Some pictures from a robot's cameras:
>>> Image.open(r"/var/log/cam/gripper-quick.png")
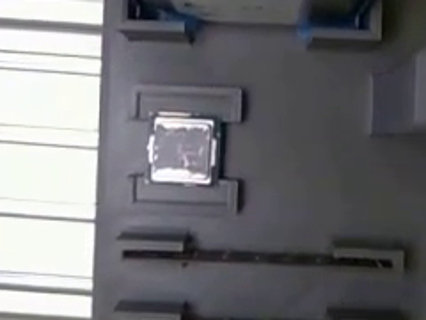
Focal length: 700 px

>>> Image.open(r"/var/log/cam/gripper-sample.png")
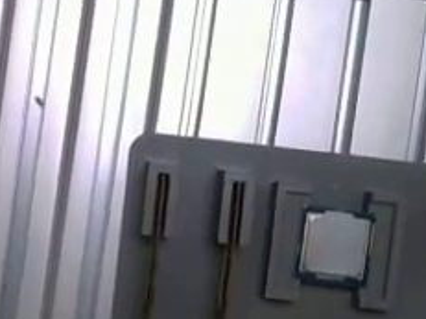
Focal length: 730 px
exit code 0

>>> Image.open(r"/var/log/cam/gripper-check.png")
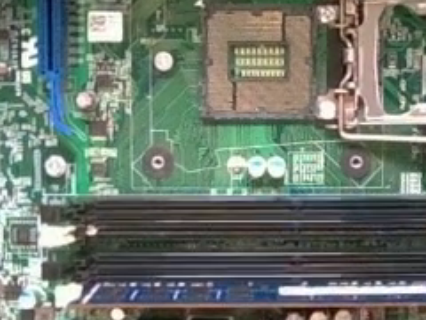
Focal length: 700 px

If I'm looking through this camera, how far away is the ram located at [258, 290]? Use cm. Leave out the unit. 25.3
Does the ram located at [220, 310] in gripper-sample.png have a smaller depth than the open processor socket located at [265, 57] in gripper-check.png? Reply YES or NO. NO
